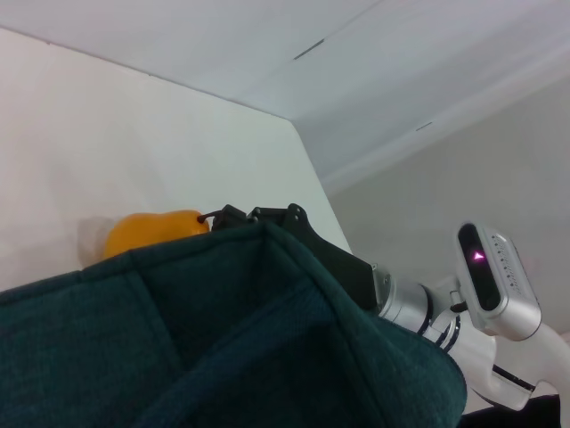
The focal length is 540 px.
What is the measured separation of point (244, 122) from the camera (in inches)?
29.09

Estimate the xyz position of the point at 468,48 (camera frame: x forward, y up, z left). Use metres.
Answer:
(0.891, 0.274, -0.309)

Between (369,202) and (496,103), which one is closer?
(496,103)

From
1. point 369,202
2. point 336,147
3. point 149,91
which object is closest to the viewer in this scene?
point 149,91

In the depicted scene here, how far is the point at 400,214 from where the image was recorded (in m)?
1.599

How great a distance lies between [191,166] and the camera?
57.4 cm

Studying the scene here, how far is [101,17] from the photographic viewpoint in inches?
17.57

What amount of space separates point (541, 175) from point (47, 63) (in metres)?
1.359

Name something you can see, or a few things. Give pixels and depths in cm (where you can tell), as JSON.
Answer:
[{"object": "pear", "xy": [152, 234], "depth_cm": 38.1}, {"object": "bag fabric", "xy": [223, 349]}]

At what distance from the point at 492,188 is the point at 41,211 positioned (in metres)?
1.362

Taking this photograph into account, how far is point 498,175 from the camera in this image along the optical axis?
4.918ft

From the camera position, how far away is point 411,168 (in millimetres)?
1559

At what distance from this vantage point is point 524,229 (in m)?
1.511

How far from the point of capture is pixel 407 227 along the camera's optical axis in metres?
1.600

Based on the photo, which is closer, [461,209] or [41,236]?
[41,236]

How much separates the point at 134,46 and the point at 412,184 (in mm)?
1184

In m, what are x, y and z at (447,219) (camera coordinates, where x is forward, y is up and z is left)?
(1.562, -0.009, -0.482)

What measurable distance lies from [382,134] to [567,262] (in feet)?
2.293
